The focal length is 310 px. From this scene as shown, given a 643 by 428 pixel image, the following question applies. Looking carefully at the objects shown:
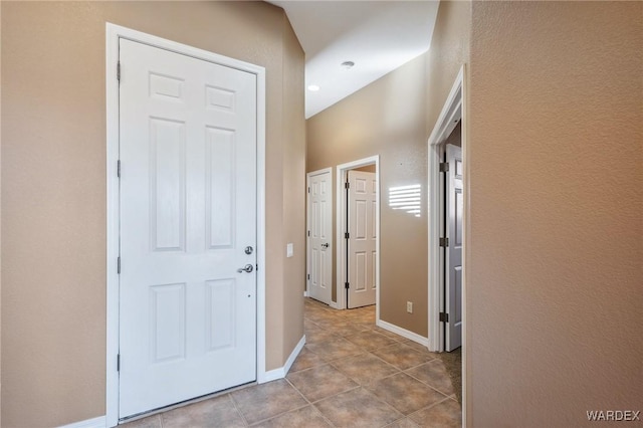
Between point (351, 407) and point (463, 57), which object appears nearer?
point (463, 57)

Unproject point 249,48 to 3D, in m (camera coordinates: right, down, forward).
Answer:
(-0.54, -1.24, 2.34)

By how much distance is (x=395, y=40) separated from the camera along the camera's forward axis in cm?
296

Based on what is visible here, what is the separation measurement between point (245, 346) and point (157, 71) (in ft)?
6.50

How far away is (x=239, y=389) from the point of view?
89.0 inches

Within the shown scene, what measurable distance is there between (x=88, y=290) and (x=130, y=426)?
85 cm

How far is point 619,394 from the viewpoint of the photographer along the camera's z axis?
1109 millimetres

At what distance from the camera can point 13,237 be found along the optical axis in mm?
1640

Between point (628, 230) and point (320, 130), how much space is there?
4.18 m

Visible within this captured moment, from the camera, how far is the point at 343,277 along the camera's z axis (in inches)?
174

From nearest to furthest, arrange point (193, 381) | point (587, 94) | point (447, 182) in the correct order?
point (587, 94) → point (193, 381) → point (447, 182)

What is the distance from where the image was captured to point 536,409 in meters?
1.28

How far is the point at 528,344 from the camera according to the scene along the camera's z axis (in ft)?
4.31

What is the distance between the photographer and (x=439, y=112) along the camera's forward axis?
256 centimetres

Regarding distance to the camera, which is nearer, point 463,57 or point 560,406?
point 560,406

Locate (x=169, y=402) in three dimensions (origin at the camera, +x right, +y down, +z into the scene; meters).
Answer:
(-0.99, 1.23, 2.03)

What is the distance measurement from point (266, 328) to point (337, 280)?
7.03ft

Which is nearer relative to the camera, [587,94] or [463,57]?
[587,94]

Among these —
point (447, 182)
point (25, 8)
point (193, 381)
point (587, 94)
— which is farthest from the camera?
point (447, 182)

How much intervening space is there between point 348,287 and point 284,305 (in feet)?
6.72

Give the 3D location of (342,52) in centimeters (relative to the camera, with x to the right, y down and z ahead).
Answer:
(21, -165, 318)

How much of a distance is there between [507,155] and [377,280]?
8.68ft

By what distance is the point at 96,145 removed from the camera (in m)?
1.83
